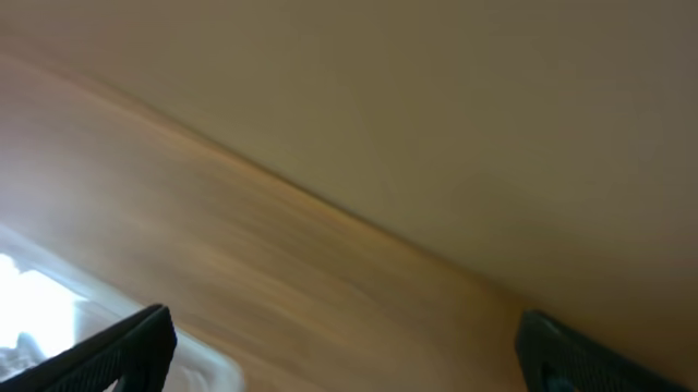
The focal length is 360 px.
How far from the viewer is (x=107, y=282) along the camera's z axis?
0.40 metres

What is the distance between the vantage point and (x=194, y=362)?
39.0 centimetres

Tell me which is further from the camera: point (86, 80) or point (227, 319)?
point (86, 80)

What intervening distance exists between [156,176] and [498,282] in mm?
543

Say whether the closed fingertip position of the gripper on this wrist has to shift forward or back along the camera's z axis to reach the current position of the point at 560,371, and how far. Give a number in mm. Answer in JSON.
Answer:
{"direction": "back", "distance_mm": 18}

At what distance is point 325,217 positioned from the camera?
0.53 meters

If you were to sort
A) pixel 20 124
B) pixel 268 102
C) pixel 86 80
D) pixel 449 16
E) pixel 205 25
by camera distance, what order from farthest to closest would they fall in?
pixel 86 80 > pixel 20 124 > pixel 268 102 > pixel 205 25 > pixel 449 16

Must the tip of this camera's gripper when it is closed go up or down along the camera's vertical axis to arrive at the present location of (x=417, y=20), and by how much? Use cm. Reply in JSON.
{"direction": "up", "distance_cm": 17.4}

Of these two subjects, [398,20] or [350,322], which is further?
[350,322]

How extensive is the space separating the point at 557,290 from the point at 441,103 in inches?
15.70

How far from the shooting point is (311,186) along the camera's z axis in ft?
1.74

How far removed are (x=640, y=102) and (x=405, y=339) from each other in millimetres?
371

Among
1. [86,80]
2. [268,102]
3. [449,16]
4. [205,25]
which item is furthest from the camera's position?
[86,80]

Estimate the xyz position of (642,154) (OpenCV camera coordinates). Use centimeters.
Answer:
(26.8, -3.7, 31.6)

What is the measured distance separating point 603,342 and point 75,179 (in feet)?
2.76

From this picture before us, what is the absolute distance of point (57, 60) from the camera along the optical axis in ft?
1.57

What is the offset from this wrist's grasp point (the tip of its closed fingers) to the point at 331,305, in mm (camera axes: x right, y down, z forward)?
(-19, 113, 375)

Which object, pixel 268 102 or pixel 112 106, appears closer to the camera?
pixel 268 102

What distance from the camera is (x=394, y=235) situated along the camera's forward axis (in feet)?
1.82

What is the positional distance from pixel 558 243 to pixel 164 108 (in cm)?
56.2

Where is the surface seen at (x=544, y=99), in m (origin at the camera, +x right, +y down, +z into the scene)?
(0.171, -0.082, 0.302)

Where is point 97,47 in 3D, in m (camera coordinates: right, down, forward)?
(-0.306, -0.182, 0.432)

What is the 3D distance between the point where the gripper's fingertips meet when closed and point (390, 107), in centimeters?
29.9

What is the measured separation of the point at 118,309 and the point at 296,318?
0.659 ft

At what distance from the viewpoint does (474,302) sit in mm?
543

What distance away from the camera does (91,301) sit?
386mm

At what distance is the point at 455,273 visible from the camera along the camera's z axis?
0.56 m
